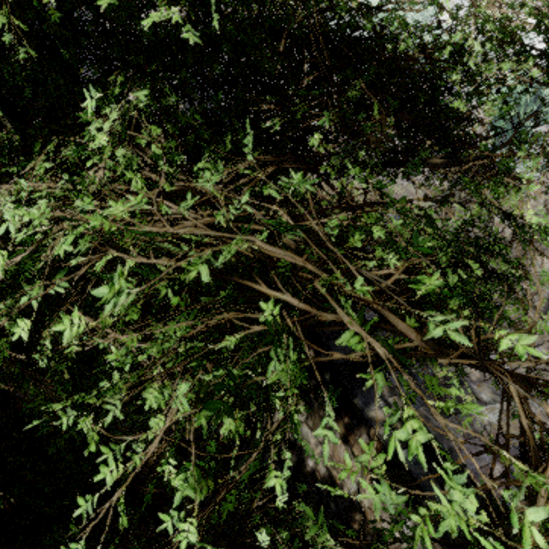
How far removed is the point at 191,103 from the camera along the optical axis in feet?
12.7

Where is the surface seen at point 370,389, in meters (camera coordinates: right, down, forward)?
(1.11, 1.26, 6.07)

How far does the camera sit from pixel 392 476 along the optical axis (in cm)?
530

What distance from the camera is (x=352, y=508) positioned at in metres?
6.06

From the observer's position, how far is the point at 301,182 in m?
1.78

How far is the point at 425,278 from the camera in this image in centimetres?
140

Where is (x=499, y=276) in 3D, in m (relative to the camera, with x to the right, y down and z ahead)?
(1.37, -0.02, 3.08)

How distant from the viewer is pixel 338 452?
6174 mm

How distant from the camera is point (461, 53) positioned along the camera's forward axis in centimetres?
509

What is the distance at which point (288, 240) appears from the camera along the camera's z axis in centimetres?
278

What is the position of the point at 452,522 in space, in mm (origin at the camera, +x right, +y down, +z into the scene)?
(353, 478, 1093)

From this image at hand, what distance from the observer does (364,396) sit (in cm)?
594
